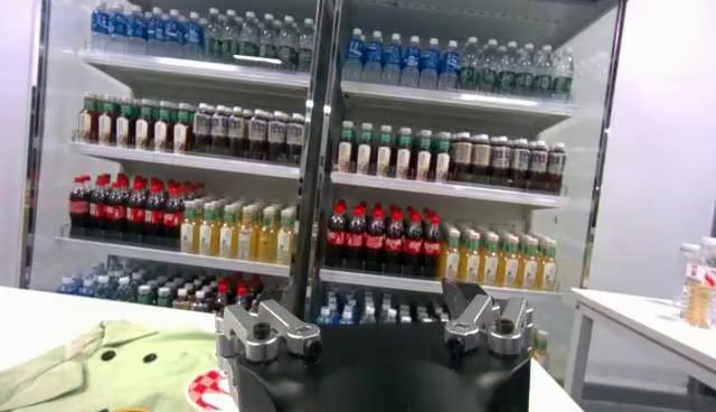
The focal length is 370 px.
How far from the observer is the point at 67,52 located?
1358 mm

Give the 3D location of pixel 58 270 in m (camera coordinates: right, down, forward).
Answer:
(-1.155, 0.227, 1.398)

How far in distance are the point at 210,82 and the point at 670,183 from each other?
2.285 meters

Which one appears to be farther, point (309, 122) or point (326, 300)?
point (326, 300)

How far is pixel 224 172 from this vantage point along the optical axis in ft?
5.396

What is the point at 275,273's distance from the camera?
133.4 cm

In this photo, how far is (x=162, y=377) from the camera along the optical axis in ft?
1.295

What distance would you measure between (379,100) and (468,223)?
2.069 feet

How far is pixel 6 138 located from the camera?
6.474 ft

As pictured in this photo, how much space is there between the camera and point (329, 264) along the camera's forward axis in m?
1.356

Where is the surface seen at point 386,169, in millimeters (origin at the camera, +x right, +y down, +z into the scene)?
(90, -151, 1373)

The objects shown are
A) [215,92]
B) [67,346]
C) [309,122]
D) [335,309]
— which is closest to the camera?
[67,346]

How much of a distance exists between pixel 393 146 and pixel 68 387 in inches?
46.33

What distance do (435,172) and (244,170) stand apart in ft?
2.306

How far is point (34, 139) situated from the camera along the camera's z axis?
4.119 ft

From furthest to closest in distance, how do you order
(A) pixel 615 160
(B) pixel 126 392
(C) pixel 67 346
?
(A) pixel 615 160, (C) pixel 67 346, (B) pixel 126 392

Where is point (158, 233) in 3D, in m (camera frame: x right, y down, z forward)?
(-0.761, 0.085, 1.377)

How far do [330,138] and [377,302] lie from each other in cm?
68.1

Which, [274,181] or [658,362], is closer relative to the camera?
[274,181]

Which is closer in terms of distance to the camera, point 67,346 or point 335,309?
point 67,346

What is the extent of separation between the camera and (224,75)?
1358 millimetres

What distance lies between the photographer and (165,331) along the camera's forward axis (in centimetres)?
47.5

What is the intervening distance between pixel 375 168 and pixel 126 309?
95.1 centimetres
